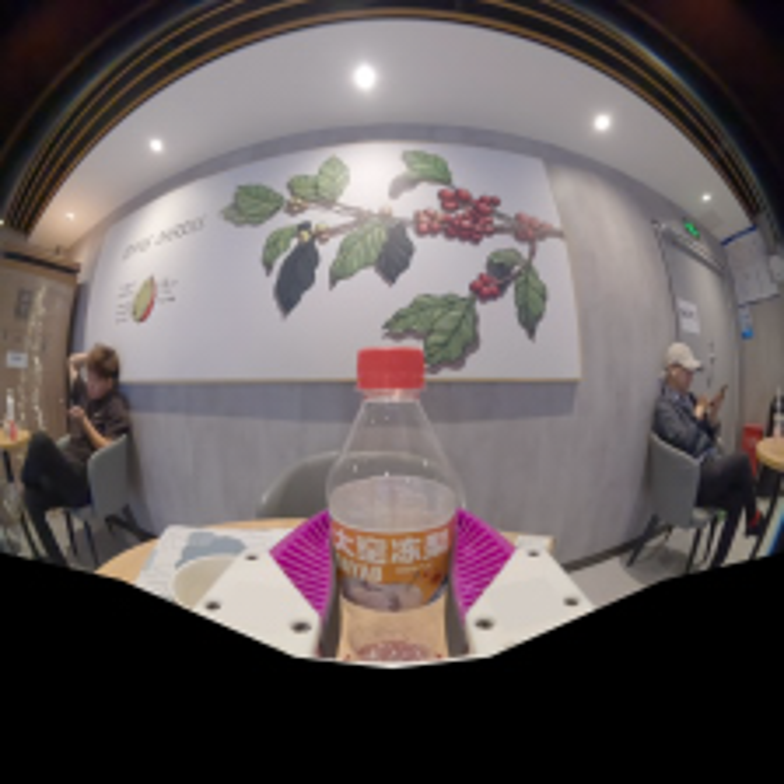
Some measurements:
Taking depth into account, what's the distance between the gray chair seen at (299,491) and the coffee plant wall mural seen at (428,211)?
124.0 centimeters
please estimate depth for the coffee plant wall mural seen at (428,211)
117.6 centimeters
